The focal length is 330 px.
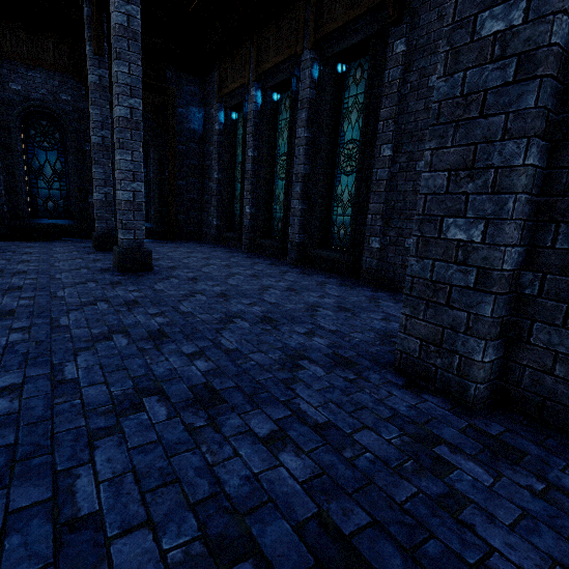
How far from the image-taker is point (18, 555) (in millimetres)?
1352

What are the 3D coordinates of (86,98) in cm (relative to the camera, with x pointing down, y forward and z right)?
(-693, 1245, -741)

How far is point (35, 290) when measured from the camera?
210 inches

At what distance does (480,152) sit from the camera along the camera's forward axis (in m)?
2.58

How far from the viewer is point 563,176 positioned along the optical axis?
241 cm

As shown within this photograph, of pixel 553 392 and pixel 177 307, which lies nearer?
pixel 553 392

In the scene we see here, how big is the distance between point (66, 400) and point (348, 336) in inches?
120

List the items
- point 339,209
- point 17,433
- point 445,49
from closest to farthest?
point 17,433, point 445,49, point 339,209

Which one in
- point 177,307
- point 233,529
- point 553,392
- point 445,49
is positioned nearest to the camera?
point 233,529

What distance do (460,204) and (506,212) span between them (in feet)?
1.15

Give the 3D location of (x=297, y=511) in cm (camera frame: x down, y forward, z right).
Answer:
(115, 166, 7)

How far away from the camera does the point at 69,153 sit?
41.0 feet

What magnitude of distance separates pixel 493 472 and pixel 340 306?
12.3 ft

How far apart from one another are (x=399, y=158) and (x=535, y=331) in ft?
17.3

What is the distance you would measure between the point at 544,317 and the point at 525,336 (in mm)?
201

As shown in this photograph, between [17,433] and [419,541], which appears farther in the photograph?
[17,433]

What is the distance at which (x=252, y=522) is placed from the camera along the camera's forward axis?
1.58 m

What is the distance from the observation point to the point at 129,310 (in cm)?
466

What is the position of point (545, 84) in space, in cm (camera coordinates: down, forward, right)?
(-133, 225, 174)

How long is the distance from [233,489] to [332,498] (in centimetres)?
53

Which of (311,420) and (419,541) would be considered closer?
(419,541)

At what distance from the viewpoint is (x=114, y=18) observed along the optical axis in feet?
20.9

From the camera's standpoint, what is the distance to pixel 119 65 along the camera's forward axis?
653 cm
